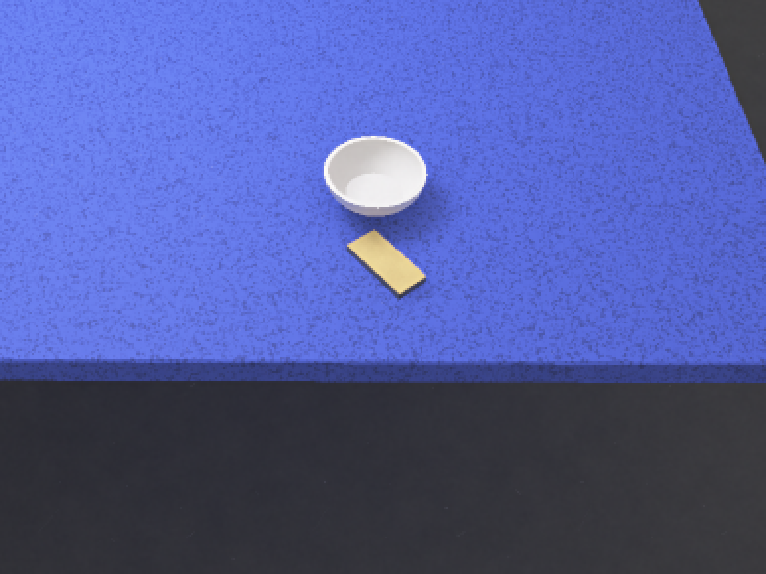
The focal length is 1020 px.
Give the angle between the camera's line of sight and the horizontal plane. 50 degrees
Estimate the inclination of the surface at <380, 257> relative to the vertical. 89 degrees
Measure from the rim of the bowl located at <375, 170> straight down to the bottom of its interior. 0.029 meters
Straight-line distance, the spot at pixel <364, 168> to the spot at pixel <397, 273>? 0.140 meters
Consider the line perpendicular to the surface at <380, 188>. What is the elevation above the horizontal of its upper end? 90 degrees
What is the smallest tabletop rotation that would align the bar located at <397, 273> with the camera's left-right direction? 50 degrees
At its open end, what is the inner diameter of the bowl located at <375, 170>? 0.091 meters
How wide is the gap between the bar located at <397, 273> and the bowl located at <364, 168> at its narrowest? 0.013 meters
